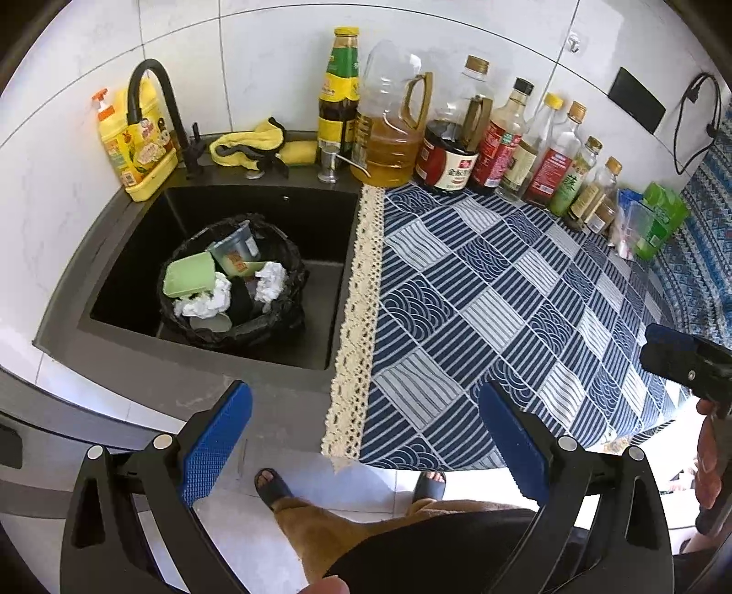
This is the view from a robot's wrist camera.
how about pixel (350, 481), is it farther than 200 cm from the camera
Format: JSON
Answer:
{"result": false}
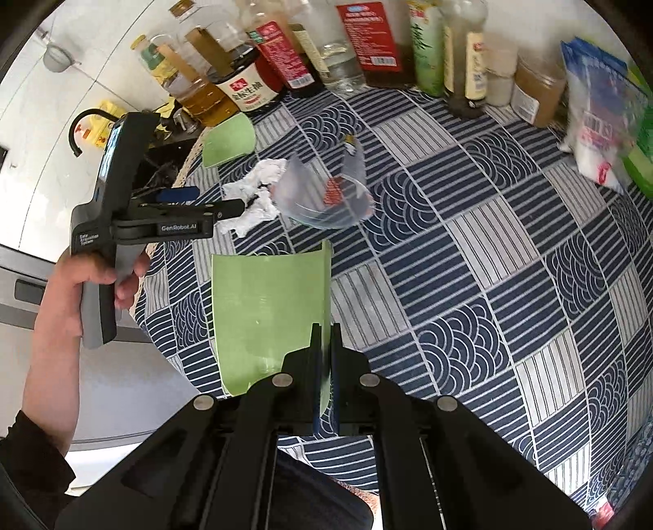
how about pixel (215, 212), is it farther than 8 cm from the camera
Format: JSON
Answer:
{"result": true}
